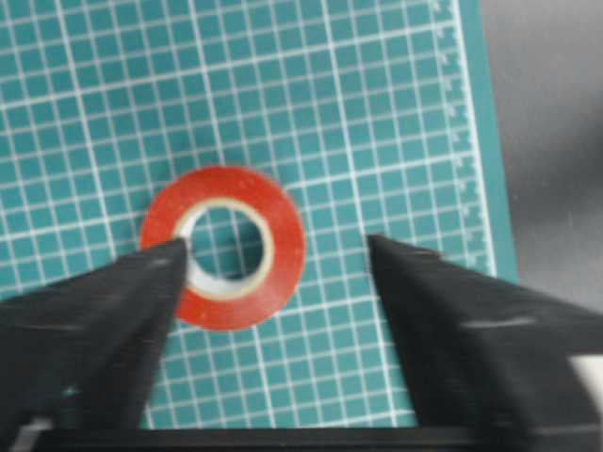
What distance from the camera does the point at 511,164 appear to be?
0.776 ft

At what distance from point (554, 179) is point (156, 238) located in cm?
15.7

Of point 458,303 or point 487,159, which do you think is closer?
point 458,303

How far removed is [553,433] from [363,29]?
179 millimetres

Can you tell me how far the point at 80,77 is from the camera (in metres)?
0.23

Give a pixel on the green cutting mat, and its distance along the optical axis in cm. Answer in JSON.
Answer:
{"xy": [377, 112], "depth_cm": 23.4}

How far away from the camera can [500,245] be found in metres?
0.24

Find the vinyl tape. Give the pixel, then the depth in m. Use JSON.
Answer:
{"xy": [282, 250], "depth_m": 0.224}

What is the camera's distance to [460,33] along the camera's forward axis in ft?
0.76

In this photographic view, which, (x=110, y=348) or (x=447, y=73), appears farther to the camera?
(x=447, y=73)

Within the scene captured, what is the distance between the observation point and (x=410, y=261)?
0.13 meters

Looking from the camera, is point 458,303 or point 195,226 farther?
point 195,226

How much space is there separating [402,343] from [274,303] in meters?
0.09

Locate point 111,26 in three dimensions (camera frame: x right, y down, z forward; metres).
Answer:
(-0.069, -0.075, 0.230)

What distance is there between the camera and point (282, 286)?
22.4 centimetres

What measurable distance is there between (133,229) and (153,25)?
0.08 metres

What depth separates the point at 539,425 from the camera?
0.09 meters

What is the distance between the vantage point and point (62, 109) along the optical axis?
0.23 meters

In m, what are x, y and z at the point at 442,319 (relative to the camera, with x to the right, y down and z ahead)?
(0.028, 0.018, 0.111)
